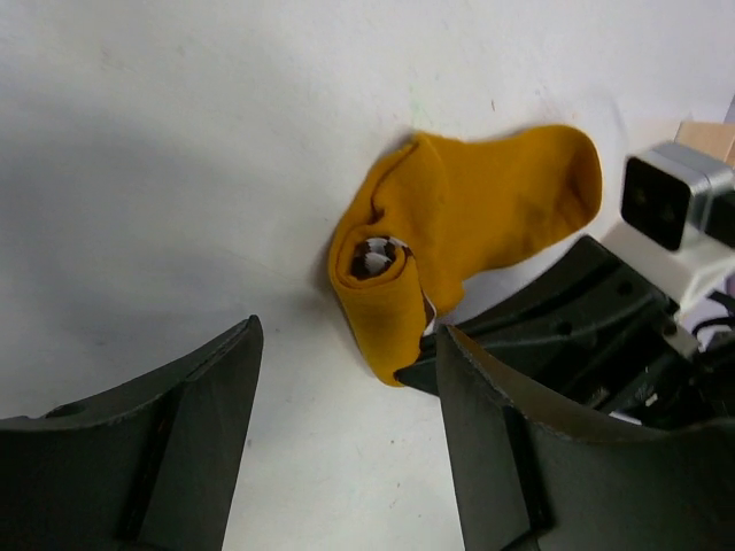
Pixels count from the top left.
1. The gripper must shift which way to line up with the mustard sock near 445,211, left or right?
It's right for the mustard sock near 445,211.
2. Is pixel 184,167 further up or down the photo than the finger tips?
Pixel 184,167 is further up in the photo.
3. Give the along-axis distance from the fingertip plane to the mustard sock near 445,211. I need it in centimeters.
Roughly 8.9 cm.
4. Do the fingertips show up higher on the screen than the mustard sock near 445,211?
No.
